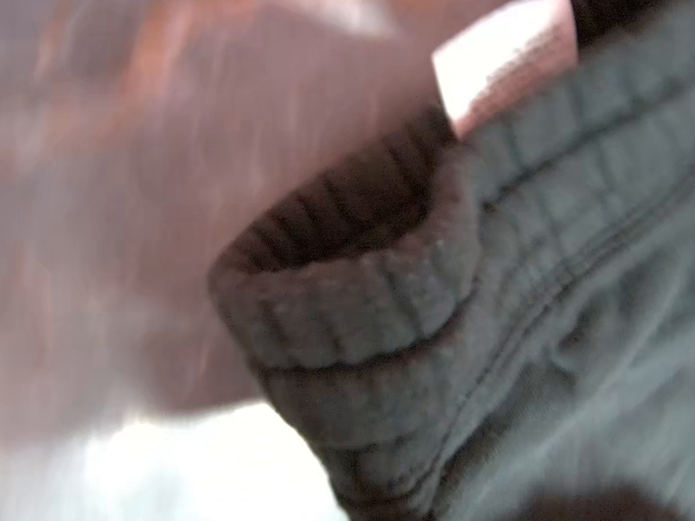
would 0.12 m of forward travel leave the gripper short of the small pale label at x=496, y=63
Nope
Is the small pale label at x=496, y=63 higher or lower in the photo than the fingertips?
Higher
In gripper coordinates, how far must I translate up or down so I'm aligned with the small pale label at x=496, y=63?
Up: 8.7 cm
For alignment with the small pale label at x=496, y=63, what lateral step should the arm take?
Right: 2.8 cm
